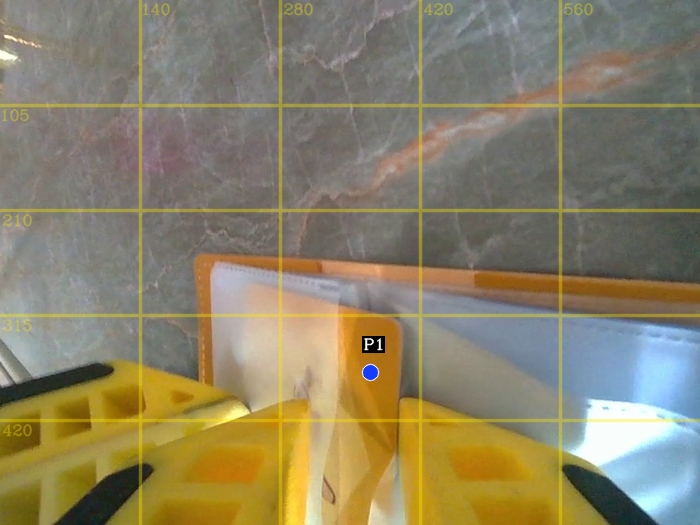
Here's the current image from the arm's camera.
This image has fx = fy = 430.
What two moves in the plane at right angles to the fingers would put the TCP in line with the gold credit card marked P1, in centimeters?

right: 0.3 / up: 0.9

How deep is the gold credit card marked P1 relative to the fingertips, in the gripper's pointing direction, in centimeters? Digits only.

0.5

